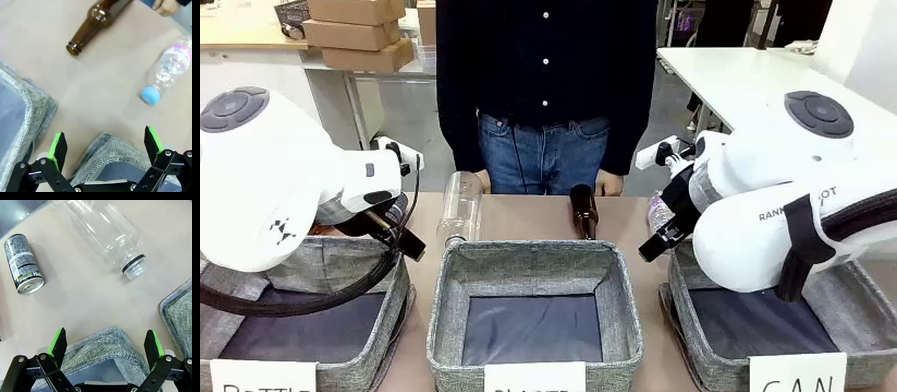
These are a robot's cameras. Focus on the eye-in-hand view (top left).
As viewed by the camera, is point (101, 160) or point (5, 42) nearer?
point (101, 160)

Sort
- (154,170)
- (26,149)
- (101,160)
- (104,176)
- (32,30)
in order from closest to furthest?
(154,170) < (101,160) < (26,149) < (104,176) < (32,30)

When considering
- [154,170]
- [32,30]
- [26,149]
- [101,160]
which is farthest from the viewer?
[32,30]

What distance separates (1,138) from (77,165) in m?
0.15

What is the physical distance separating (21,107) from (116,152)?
0.567ft

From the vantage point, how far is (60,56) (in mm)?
255

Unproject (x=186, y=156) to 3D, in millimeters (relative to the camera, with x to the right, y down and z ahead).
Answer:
(66, 44, 86)

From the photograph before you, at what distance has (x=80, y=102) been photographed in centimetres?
25.0

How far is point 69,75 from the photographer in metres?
0.25

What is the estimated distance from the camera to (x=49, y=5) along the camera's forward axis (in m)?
0.26

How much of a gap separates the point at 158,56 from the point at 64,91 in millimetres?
200

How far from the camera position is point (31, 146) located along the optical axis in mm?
195

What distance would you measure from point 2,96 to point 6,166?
14.2cm

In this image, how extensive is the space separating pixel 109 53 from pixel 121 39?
4.1 cm

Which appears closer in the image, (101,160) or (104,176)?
(101,160)

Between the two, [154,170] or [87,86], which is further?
[87,86]

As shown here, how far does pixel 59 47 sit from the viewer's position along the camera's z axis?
25.6 cm

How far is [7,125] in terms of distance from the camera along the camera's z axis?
0.23m

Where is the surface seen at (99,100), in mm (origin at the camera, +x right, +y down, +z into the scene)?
(5, 9, 253)

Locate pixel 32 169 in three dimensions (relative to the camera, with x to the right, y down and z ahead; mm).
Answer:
(-48, 55, 92)

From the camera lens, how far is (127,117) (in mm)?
255

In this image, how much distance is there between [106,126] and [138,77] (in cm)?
10.9

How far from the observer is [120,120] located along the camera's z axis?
9.96 inches
